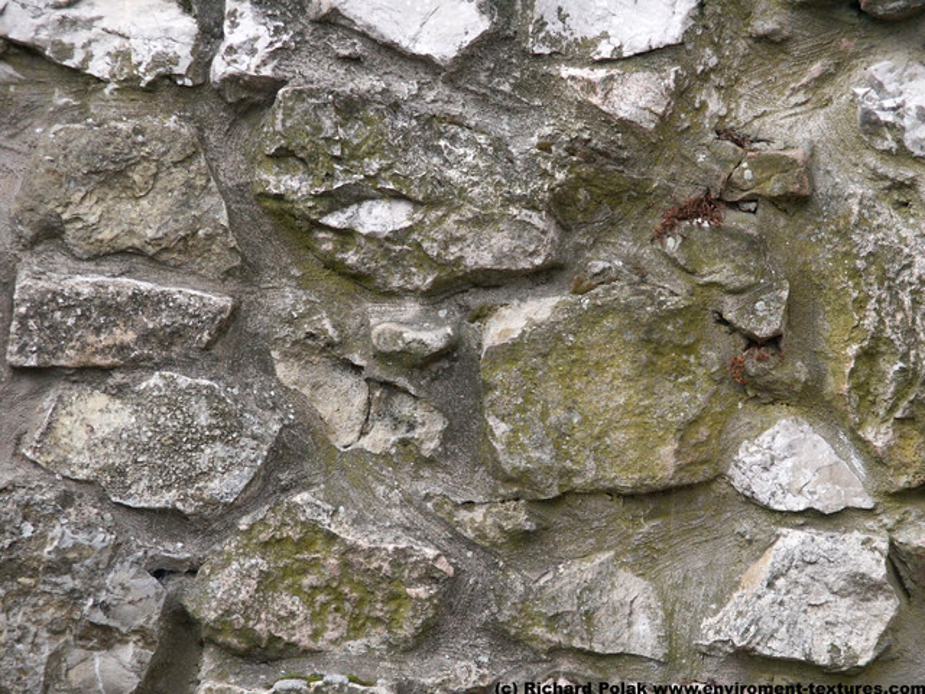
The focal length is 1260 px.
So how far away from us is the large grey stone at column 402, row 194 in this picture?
1.41 meters
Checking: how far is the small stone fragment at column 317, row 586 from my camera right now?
1.42 meters
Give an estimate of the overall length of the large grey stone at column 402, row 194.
0.35 meters
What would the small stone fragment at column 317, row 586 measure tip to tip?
0.29 meters
